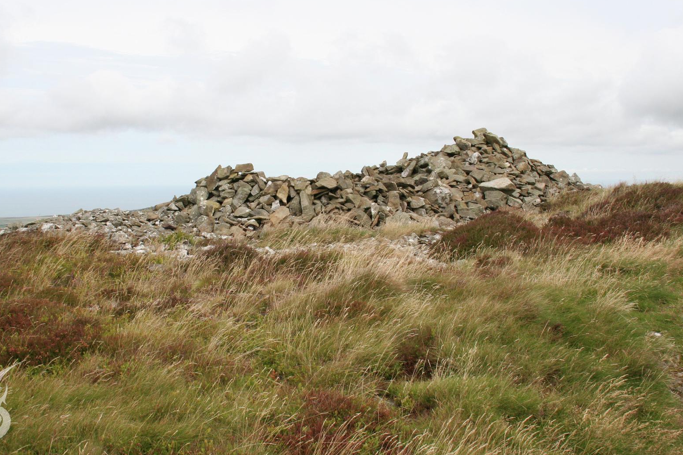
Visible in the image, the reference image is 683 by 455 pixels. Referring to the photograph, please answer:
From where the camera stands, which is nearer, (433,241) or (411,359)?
(411,359)

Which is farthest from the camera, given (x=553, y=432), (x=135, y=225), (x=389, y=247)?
(x=135, y=225)

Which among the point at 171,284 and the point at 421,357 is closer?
the point at 421,357

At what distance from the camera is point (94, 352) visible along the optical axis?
4.77 m

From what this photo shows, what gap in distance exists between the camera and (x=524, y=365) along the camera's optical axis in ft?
19.3

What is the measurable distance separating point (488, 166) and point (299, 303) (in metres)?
20.3

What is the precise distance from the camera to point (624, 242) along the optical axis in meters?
11.7

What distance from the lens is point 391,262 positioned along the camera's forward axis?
8695mm

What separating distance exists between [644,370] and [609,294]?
1923 mm

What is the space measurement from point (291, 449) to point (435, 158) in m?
21.3

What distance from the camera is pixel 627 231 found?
13.0 meters

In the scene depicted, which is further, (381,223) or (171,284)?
(381,223)

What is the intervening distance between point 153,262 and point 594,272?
8155mm

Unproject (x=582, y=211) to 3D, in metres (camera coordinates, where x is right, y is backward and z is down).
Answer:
(8.09, -17.33, -0.52)

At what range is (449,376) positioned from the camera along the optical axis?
17.1ft

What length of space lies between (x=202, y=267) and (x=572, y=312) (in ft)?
19.3

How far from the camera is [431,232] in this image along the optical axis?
635 inches

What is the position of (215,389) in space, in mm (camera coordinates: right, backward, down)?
(-1122, -4404, 1447)

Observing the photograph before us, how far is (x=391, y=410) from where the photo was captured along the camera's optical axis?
184 inches

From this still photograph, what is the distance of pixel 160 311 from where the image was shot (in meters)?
6.18

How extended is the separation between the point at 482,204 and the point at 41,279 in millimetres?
17460

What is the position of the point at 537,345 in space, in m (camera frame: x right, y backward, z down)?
(2.44, -6.38, 1.47)

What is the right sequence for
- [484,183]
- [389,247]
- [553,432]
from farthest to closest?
[484,183], [389,247], [553,432]
